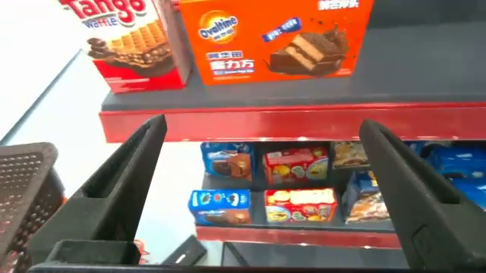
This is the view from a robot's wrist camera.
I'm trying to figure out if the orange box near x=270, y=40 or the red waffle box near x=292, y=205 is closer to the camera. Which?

Should be the orange box.

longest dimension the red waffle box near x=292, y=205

I'd say 5.8 in.

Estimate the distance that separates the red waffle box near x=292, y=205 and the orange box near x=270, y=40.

14.9 in

